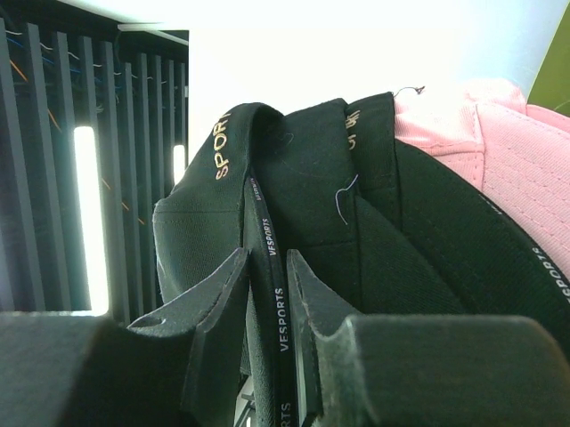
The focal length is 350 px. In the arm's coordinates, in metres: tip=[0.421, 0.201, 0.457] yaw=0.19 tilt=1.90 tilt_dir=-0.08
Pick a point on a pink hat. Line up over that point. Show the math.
Pink hat: pixel (508, 146)
Going straight down, the gripper lands at: (339, 274)
Gap right in the image ≈ 0.049 m
Gap up in the image ≈ -0.044 m (as if seen from straight overhead; perspective puts the point's pixel above the landing spot)
Image right, in the arm's axes = (cos(yaw), sin(yaw)) = (cos(0.19), sin(0.19)) = (0.982, 0.189)
Image up, in the arm's axes = (-sin(yaw), cos(yaw)) = (-0.189, 0.982)
Move = gap right · image right + gap up · image up = 0.049 · (0.982, 0.189) + (-0.044) · (-0.189, 0.982) = (0.056, -0.034) m
Goal = tip + move = (0.421, 0.201) + (0.056, -0.034) = (0.477, 0.167) m
Distance to move = √(0.056² + (-0.034)²) = 0.066 m
Lined up to begin with (within 0.02 m)? 0.066 ≥ 0.02, so no
